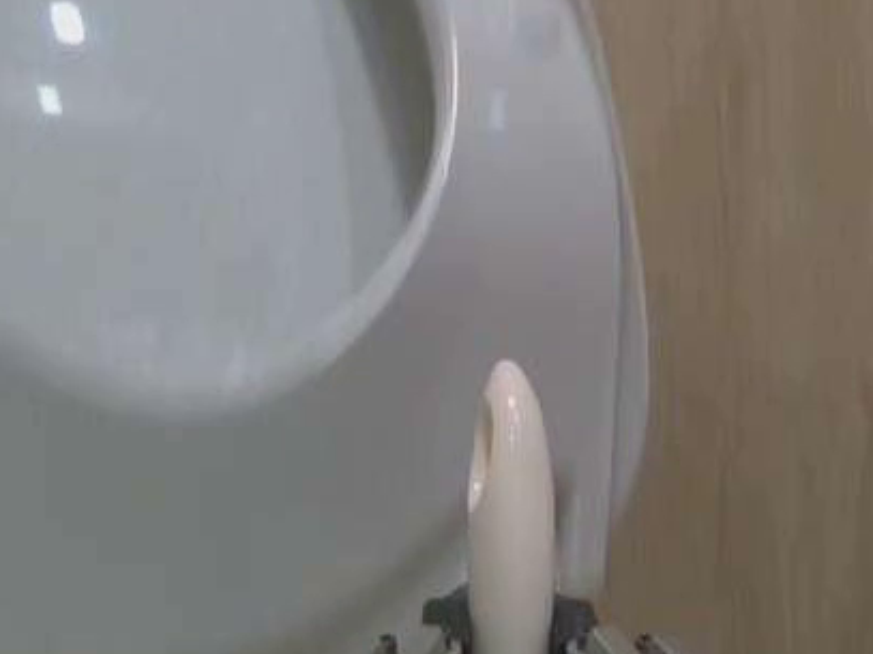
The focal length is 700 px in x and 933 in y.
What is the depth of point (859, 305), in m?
0.527
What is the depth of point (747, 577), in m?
0.602
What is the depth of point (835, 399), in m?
0.542
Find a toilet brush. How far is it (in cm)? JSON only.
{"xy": [511, 522], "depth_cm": 17.8}
